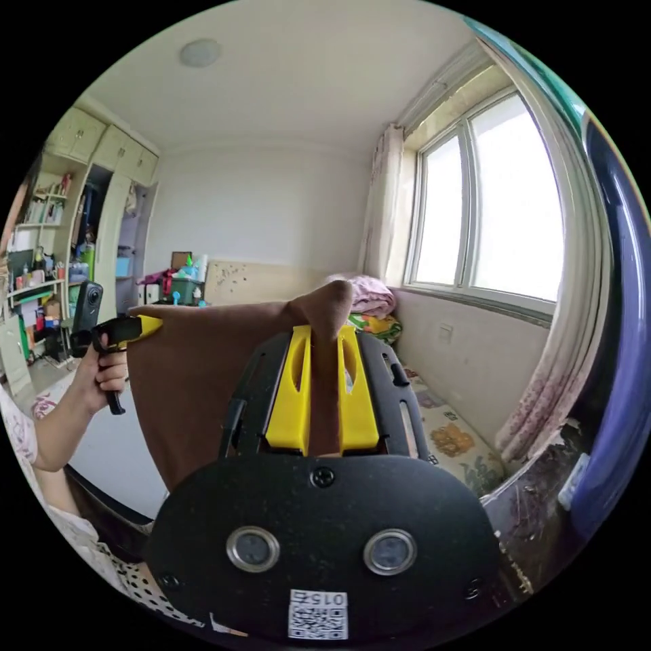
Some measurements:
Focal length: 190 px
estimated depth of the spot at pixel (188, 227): 82in
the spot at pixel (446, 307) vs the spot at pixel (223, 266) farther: The spot at pixel (223, 266)
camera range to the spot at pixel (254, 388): 3in
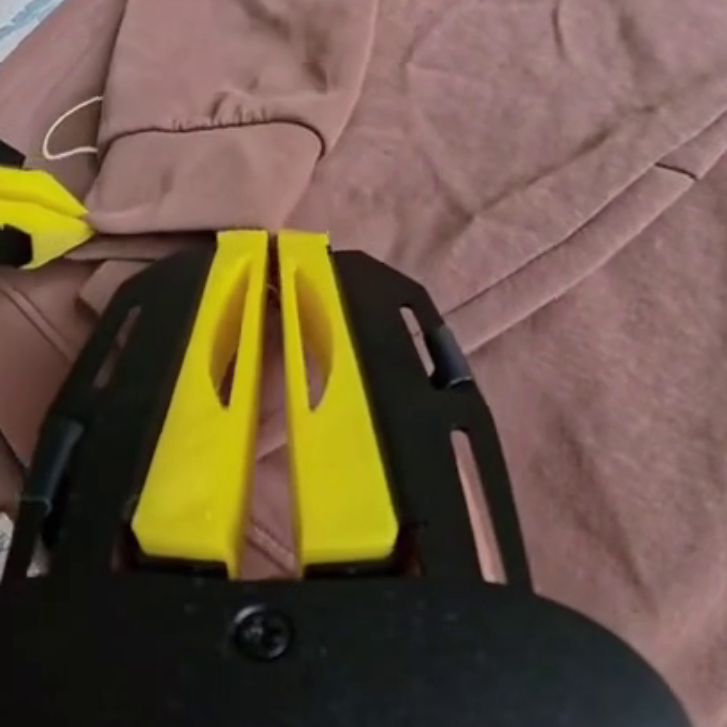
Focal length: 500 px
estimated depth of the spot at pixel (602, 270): 7in
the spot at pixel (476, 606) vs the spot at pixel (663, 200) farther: The spot at pixel (663, 200)
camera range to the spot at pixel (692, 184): 6in
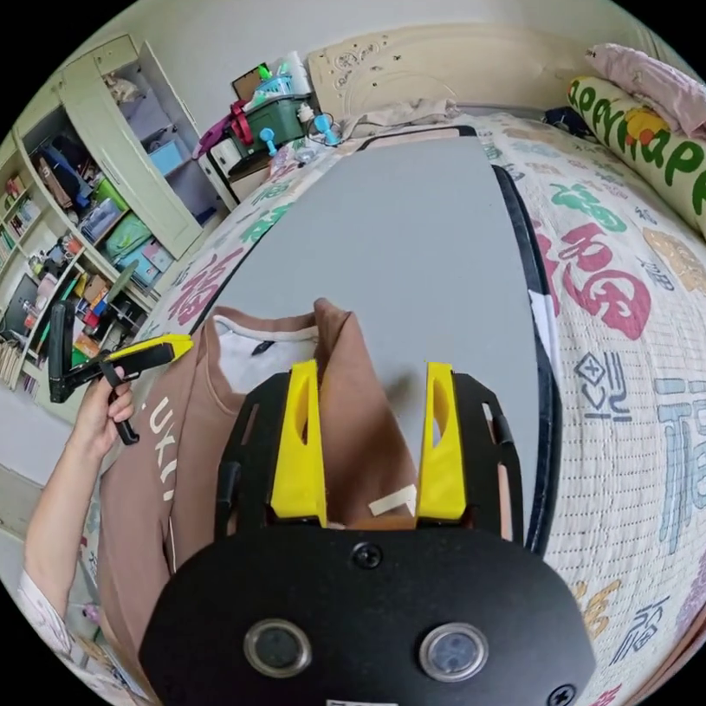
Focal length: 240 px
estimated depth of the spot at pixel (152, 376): 14in
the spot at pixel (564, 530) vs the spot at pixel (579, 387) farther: The spot at pixel (579, 387)
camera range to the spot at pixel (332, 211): 17in
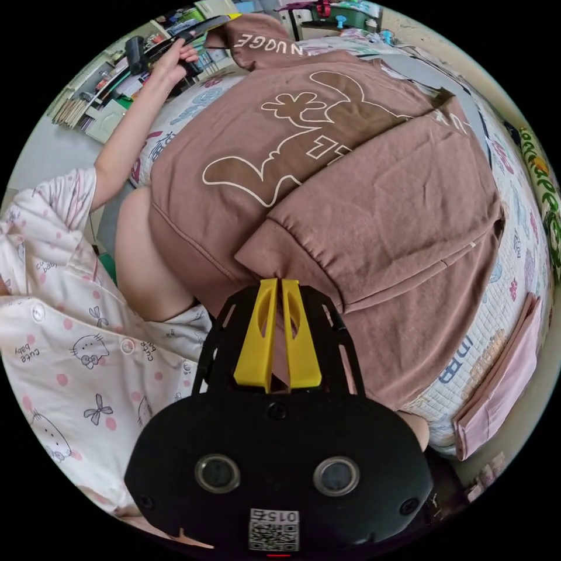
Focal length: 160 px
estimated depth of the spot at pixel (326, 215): 6in
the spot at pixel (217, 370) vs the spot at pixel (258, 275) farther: The spot at pixel (258, 275)
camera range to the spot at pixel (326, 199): 6in
